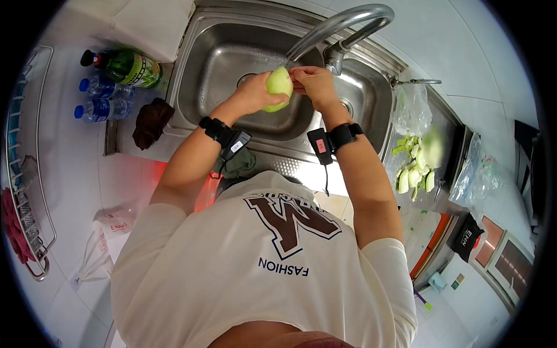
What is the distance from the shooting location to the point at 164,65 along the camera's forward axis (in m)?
0.415

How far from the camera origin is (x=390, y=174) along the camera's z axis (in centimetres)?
57.1

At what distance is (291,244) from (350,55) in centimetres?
56.7

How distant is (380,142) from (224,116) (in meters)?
0.585

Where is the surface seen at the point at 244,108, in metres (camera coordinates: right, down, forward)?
(-0.055, -0.136, 0.313)

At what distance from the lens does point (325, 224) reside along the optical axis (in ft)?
0.865

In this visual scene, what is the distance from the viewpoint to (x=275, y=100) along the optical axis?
33.4 cm

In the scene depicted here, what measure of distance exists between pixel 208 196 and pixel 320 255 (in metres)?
0.562

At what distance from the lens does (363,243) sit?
0.244m

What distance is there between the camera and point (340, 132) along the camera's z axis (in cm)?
29.6

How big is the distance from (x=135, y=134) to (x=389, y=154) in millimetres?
833

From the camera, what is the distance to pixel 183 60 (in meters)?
0.371

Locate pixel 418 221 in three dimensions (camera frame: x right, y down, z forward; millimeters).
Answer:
(1184, 333, 1061)

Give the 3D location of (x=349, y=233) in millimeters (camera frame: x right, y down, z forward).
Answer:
(123, 85, 259)

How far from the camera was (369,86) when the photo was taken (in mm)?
557

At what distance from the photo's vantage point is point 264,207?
28.0 cm

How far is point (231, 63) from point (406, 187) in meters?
0.835
